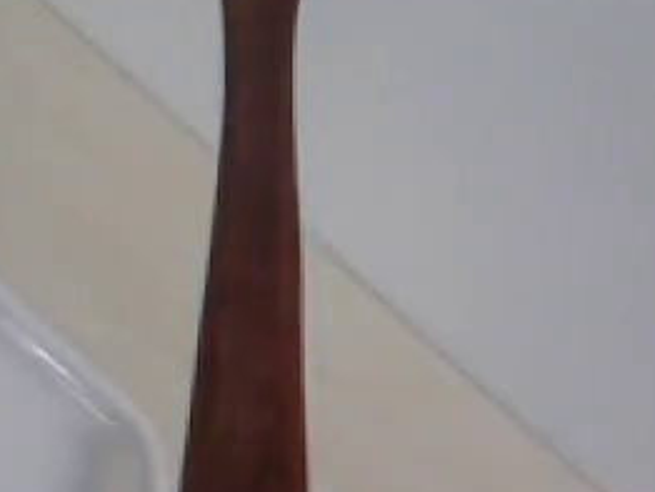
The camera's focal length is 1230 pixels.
From the viewpoint of this photo, the spoon near (253, 265) is 11 cm away.
The camera's distance to the spot at pixel (358, 101) comes out to 51 cm.
The spot at pixel (386, 23) appears at a camera distance of 48 cm.
